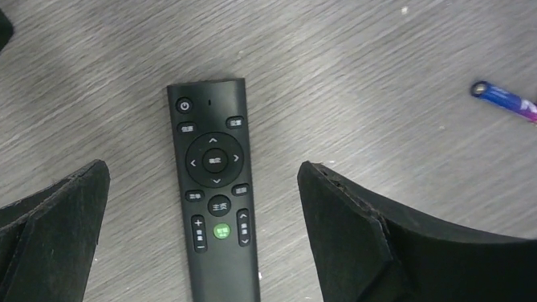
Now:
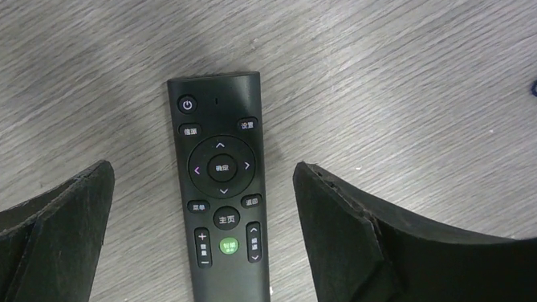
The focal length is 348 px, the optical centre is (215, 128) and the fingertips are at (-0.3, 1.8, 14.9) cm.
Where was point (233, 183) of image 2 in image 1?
[224, 174]
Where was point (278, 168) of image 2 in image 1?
[263, 162]
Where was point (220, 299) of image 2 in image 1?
[215, 282]
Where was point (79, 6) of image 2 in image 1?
[91, 24]
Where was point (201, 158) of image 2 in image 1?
[196, 152]
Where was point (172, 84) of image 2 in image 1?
[171, 89]
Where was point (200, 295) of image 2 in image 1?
[196, 280]
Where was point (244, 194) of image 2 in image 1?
[234, 184]
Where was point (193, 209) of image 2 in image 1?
[190, 198]
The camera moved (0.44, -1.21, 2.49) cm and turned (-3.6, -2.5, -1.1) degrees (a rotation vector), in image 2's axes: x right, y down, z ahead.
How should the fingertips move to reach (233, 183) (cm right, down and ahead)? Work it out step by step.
In image 1: (224, 174)
Lens distortion: small
Corrected for the turn = (224, 174) rotated by (3.6, 2.5, 1.1) degrees = (238, 152)
Shift in y = 152 - 183 = -31 px
Pixels from centre = 152 - 128 = 24 px
Depth = (focal length * move down - pixels from centre * move ahead) / shift = (348 * (-1.21) - 24 * 2.49) / (-31) = (-421.08 - 59.76) / (-31) = -480.84 / (-31) = 15.5 cm
Right of the camera = (x - centre x) * depth / focal length = (233 - 215) * 15.5 / 348 = 0.8 cm
Down from the camera = (y - centre y) * depth / focal length = (183 - 128) * 15.5 / 348 = 2.4 cm
Offset = (right, down, depth) - fingertips = (0.8, 2.4, 15.5) - (-0.3, 1.8, 14.9) = (1.1, 0.6, 0.6) cm
Between the fingers? yes
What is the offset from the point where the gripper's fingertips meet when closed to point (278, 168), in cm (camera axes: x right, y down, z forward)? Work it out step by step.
In image 1: (263, 162)
Lens distortion: small
Corrected for the turn = (263, 162) rotated by (3.6, 2.5, 1.1) degrees = (278, 141)
Shift in y = 141 - 168 = -27 px
Pixels from centre = 141 - 128 = 13 px
Depth = (focal length * move down - pixels from centre * move ahead) / shift = (348 * (-1.21) - 13 * 2.49) / (-27) = (-421.08 - 32.37) / (-27) = -453.45 / (-27) = 16.8 cm
Right of the camera = (x - centre x) * depth / focal length = (278 - 215) * 16.8 / 348 = 3.0 cm
Down from the camera = (y - centre y) * depth / focal length = (168 - 128) * 16.8 / 348 = 1.9 cm
Offset = (right, down, depth) - fingertips = (3.0, 1.9, 16.8) - (-0.3, 1.8, 14.9) = (3.3, 0.1, 1.9) cm
Between the fingers? maybe
